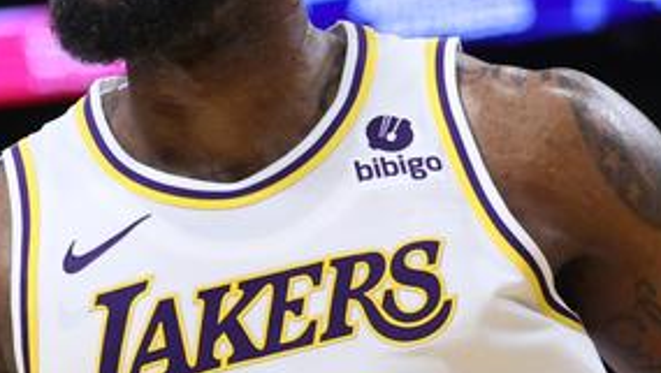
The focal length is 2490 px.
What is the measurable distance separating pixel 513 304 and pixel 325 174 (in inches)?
11.3

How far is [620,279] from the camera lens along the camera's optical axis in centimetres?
295

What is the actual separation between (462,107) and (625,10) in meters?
8.33

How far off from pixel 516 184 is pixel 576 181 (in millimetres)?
70

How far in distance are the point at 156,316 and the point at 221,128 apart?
29 centimetres

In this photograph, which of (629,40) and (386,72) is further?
(629,40)

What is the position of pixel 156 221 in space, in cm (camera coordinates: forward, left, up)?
(293, 21, -4)

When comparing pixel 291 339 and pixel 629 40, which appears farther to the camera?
pixel 629 40

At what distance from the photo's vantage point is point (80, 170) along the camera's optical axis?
303 cm

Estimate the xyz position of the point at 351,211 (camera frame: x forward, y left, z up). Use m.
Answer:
(2.90, -0.02, -0.03)

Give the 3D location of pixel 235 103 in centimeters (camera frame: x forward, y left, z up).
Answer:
(303, 12, 10)

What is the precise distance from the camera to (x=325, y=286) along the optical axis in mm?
2837

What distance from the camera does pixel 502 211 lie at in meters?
2.87

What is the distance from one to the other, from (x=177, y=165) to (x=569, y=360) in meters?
0.54

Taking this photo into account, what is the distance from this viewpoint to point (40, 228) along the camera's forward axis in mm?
2967

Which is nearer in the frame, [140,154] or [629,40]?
[140,154]

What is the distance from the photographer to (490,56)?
37.8 feet

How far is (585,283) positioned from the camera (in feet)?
9.72

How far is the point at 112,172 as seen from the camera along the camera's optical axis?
9.88 ft

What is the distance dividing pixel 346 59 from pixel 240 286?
0.39 m

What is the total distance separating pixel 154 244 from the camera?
290cm
